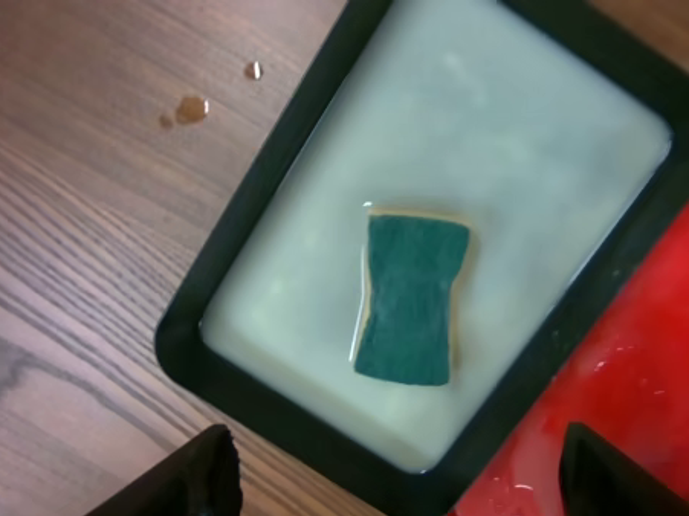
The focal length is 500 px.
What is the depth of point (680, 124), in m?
0.26
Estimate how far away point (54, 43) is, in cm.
27.7
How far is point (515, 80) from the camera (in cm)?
26.6
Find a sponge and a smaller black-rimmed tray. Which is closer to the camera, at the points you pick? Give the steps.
Sponge: pixel (417, 243), depth ≈ 25.3 cm
Smaller black-rimmed tray: pixel (414, 496), depth ≈ 28.7 cm
Compare the depths: 25.3 < 28.7
Answer: sponge
